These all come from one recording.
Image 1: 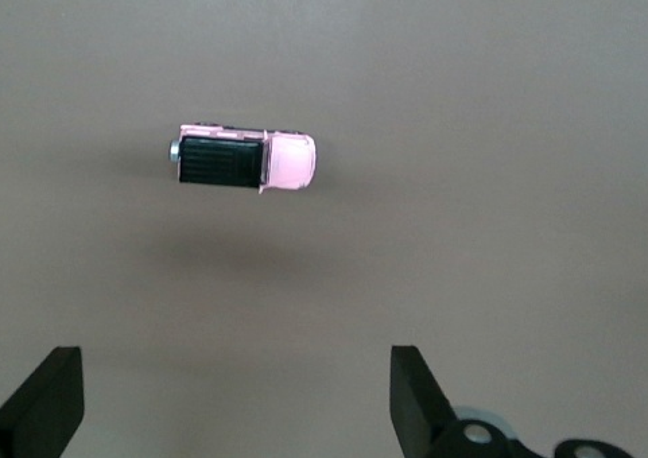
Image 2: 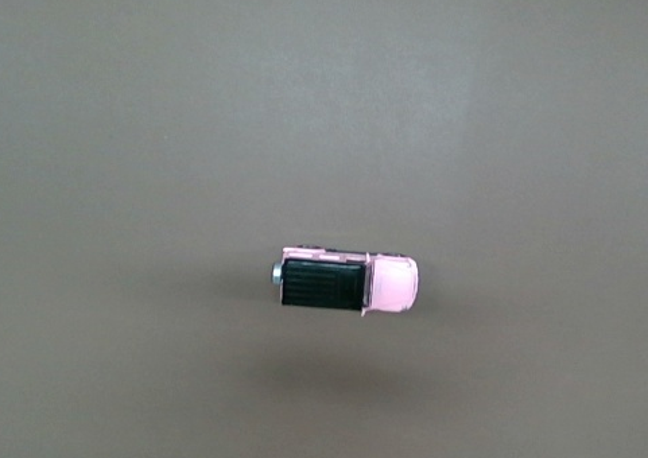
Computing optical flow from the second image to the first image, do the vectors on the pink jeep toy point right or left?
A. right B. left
B

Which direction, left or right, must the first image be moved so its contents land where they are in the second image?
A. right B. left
A

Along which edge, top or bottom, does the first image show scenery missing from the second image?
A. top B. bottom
B

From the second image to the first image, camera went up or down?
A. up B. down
B

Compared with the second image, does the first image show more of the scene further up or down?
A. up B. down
B

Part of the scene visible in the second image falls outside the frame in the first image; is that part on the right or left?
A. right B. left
B

